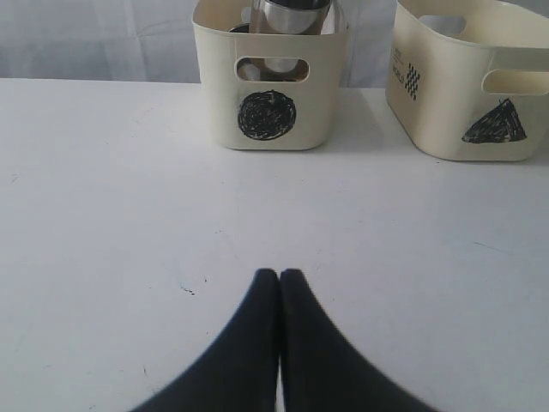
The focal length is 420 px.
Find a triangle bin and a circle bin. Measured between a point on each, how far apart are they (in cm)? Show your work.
Triangle bin: at (494, 125), depth ≈ 47.9 cm
Circle bin: at (267, 114), depth ≈ 48.3 cm
Offset across the image ≈ 25.6 cm
Depth offset = 48.3 - 47.9 = 0.4 cm
Distance = sqrt(offset across the image^2 + depth offset^2) = sqrt(25.6^2 + 0.4^2) = 25.6 cm
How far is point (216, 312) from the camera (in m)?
0.317
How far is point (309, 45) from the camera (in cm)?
43.1
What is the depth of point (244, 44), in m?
0.430
